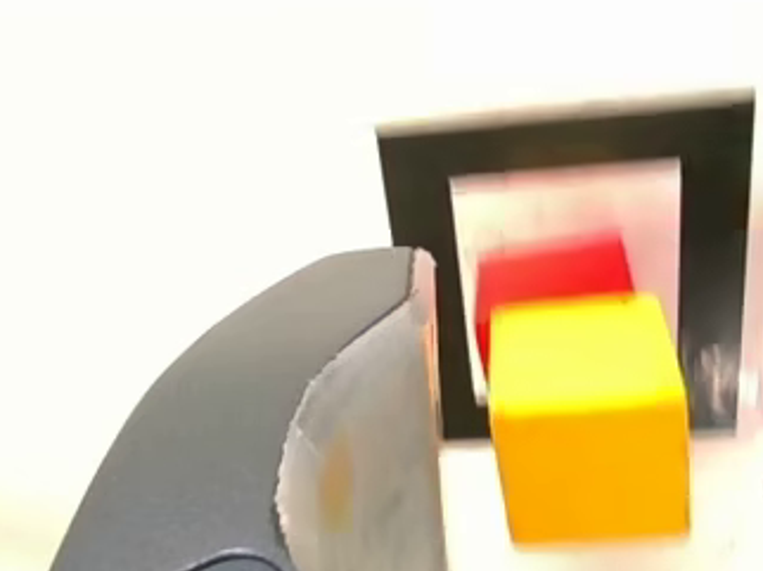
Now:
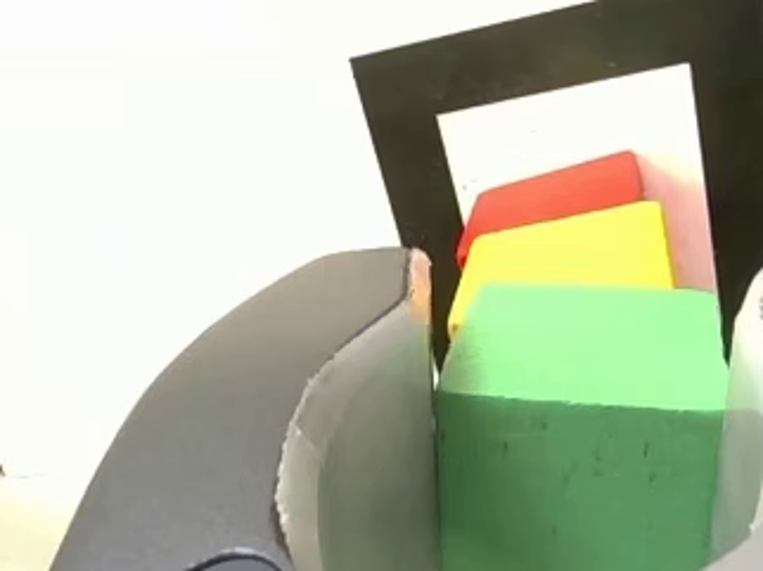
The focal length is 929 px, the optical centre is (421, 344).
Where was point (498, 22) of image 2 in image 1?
[518, 107]
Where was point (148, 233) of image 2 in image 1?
[154, 259]
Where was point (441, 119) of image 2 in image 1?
[453, 182]
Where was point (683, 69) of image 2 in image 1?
[674, 162]
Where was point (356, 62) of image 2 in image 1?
[381, 134]
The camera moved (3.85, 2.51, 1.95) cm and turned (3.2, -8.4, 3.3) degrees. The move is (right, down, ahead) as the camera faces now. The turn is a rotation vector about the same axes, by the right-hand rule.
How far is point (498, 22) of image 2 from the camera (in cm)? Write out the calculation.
Same point in image 1: (518, 107)
Lens distortion: small
With the camera's turn undone = (518, 107) rotated by (-3.2, 8.4, -3.3) degrees = (644, 147)
Disparity in x = 644 − 498 = 146 px
Pixels from centre = 644 − 421 = 223 px
Depth = (focal length × move right − pixels from centre × move ahead) ÷ disparity = (929 × 3.85 − 223 × 1.95) ÷ 146 = (3576.65 − 434.85) ÷ 146 = 3141.8 ÷ 146 = 21.5 cm
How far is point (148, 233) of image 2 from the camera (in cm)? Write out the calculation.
Same point in image 1: (154, 259)
Lens distortion: small
With the camera's turn undone = (154, 259) rotated by (-3.2, 8.4, -3.3) degrees = (294, 324)
Disparity in x = 294 − 148 = 146 px
Pixels from centre = 294 − 421 = -127 px
Depth = (focal length × move right − pixels from centre × move ahead) ÷ disparity = (929 × 3.85 − (-127) × 1.95) ÷ 146 = (3576.65 − (-247.65)) ÷ 146 = 3824.3 ÷ 146 = 26.2 cm
